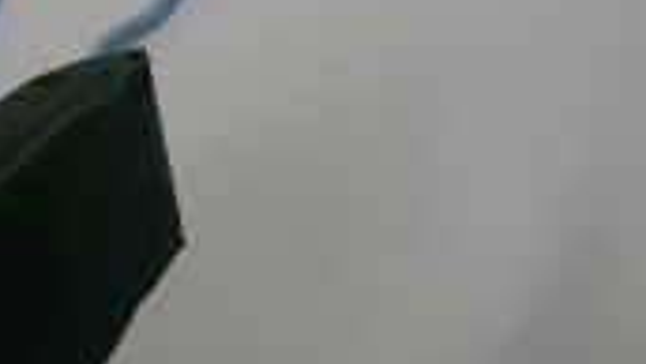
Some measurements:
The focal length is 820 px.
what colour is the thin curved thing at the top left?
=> It's light blue.
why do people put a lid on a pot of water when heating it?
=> The lid traps heat so the water boils faster.
From the spot at pixel (x=478, y=185), how far is the point at (x=403, y=35), in inches?
=> About 2.1 inches apart.
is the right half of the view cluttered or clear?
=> It's clear, with just a plain pale surface showing.
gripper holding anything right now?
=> Nothing that I can see
What is the true 3D distance from the point at (x=580, y=76) to the point at (x=396, y=163), in inches?
=> I get 2.1 inches.
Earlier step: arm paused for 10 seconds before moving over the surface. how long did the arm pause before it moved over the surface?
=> 10 seconds
I want to know how far the spot at pixel (x=478, y=185) is from the camera. (in inches)
=> Approximately 7.5 inches.
